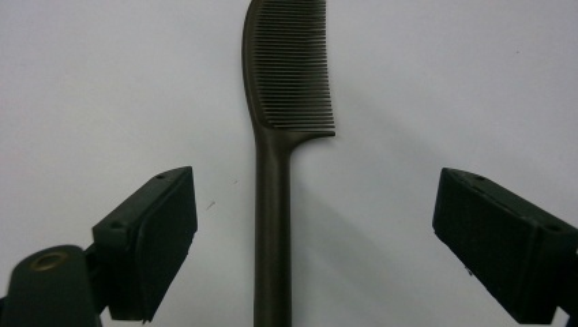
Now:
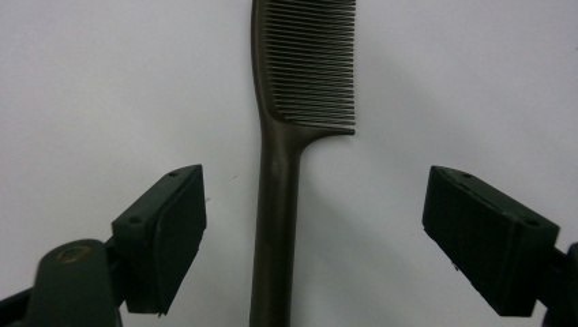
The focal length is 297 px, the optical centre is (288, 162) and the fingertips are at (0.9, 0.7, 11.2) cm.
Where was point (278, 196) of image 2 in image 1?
[272, 198]
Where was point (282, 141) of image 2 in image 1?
[272, 144]
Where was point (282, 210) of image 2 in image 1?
[276, 210]
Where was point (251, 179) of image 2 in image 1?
[248, 182]
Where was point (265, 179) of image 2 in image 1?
[259, 182]
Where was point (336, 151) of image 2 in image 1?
[320, 152]
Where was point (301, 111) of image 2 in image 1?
[286, 115]
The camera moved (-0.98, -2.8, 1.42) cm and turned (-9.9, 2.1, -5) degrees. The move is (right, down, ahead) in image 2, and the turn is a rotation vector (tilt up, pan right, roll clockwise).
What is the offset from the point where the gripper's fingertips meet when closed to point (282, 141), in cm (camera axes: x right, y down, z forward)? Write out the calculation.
Same point in image 1: (272, 144)
Lens distortion: small
With the camera's turn undone = (272, 144) rotated by (9.9, -2.1, 5) degrees = (264, 89)
Shift in y = 89 − 141 = -52 px
Pixels from centre = 89 − 162 = -73 px
Depth = (focal length × move down − pixels from centre × move ahead) / shift = (297 × (-2.8) − (-73) × 1.42) / (-52) = (-831.6 − (-103.66)) / (-52) = -727.94 / (-52) = 14.0 cm
Right of the camera = (x − centre x) × depth / focal length = (282 − 288) × 14.0 / 297 = -0.3 cm
Down from the camera = (y − centre y) × depth / focal length = (141 − 162) × 14.0 / 297 = -1.0 cm
Offset = (right, down, depth) − fingertips = (-0.3, -1.0, 14.0) − (0.9, 0.7, 11.2) = (-1.2, -1.7, 2.8) cm
Between the fingers? no
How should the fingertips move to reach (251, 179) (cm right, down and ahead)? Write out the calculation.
Same point in image 1: (248, 182)
Lens distortion: small
With the camera's turn undone = (248, 182) rotated by (9.9, -2.1, 5) degrees = (237, 126)
Shift in y = 126 − 179 = -53 px
Pixels from centre = 126 − 162 = -36 px
Depth = (focal length × move down − pixels from centre × move ahead) / shift = (297 × (-2.8) − (-36) × 1.42) / (-53) = (-831.6 − (-51.12)) / (-53) = -780.48 / (-53) = 14.7 cm
Right of the camera = (x − centre x) × depth / focal length = (251 − 288) × 14.7 / 297 = -1.8 cm
Down from the camera = (y − centre y) × depth / focal length = (179 − 162) × 14.7 / 297 = 0.8 cm
Offset = (right, down, depth) − fingertips = (-1.8, 0.8, 14.7) − (0.9, 0.7, 11.2) = (-2.7, 0.1, 3.5) cm
Between the fingers? no
